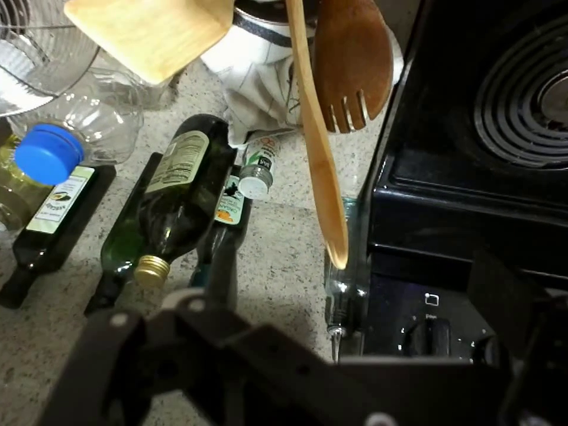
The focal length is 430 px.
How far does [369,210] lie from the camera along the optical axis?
1.919ft

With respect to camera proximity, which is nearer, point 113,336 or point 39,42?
point 113,336

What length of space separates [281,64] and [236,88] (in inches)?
2.48

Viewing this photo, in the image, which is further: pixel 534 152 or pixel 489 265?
pixel 534 152

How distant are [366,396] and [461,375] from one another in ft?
0.10

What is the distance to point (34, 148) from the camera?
0.31 meters

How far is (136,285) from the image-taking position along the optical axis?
1.999 feet

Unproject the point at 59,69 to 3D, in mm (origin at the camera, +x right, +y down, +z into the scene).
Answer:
(-137, -88, 262)

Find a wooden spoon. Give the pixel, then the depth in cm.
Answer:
(318, 131), 25.7 cm

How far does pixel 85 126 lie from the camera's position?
0.33 meters

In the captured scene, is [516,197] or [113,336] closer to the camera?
[113,336]

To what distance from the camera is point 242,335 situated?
0.10 metres

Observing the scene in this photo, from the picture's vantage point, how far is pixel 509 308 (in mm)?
136

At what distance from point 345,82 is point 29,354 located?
0.52 meters

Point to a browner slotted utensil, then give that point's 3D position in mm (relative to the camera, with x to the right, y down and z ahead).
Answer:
(353, 65), at (40, -86, 255)

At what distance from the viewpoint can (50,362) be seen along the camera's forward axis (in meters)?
0.54

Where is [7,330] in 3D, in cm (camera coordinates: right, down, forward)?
(-36.0, 15.4, 55.7)

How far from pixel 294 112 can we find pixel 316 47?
0.22 meters

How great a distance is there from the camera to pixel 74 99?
0.32 meters
